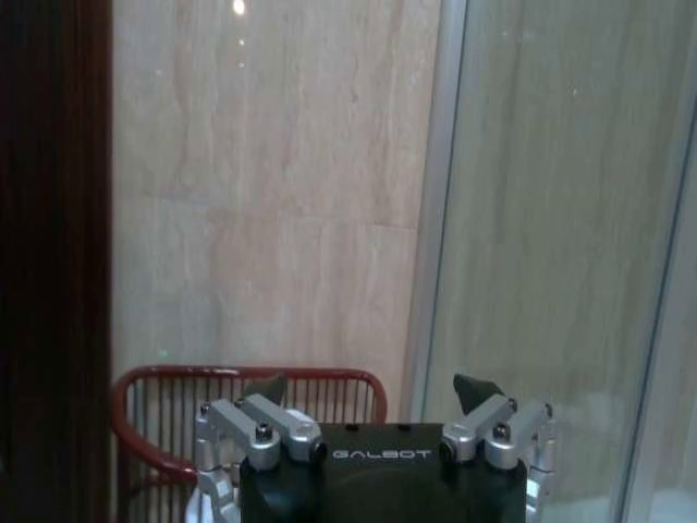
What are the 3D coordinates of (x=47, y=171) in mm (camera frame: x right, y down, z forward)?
(-414, -101, 479)

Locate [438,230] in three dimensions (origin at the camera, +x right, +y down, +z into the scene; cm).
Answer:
(14.3, -5.0, 59.0)

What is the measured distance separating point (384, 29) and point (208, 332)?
463 millimetres

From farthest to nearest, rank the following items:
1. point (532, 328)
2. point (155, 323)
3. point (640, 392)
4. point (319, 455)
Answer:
point (155, 323) → point (532, 328) → point (640, 392) → point (319, 455)

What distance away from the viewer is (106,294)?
50.6cm

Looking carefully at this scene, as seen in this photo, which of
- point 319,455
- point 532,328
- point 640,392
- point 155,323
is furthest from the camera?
point 155,323

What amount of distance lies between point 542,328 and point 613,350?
0.291 feet

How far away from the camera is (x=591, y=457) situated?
333 millimetres

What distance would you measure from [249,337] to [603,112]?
51.7 centimetres

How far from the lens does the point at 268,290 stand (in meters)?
0.580

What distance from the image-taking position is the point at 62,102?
0.470 m

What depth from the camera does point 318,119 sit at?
0.565 metres

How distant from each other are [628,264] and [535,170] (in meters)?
0.140

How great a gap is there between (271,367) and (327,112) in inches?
12.87

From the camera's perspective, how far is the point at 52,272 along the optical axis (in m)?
0.495

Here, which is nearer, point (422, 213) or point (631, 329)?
point (631, 329)

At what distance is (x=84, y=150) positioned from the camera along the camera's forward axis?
478mm

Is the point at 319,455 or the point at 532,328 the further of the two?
the point at 532,328

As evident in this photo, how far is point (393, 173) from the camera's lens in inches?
23.89

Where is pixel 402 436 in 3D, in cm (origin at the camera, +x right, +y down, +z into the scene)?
(2.0, 4.9, 14.0)

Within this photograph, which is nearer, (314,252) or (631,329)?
(631,329)

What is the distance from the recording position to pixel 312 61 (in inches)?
21.71

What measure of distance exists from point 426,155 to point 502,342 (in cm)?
27.2
